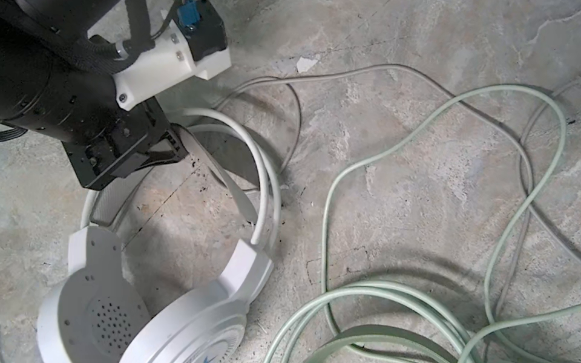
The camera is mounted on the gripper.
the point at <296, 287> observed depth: 0.36 meters
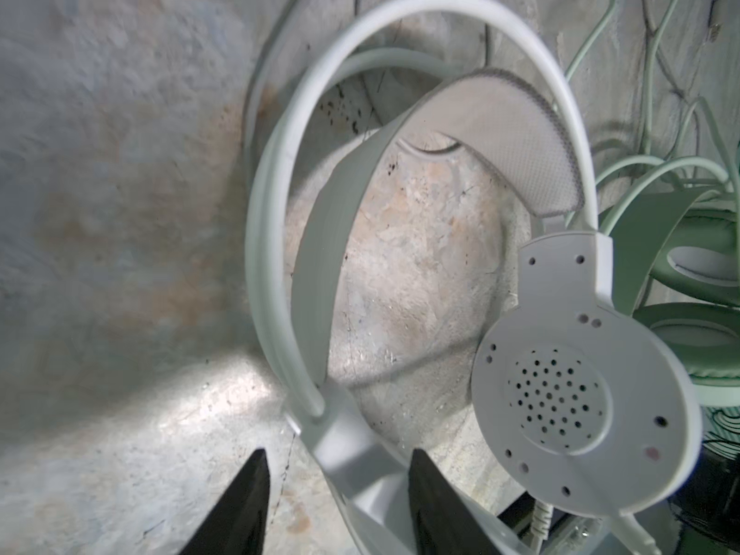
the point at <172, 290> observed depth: 0.11 meters
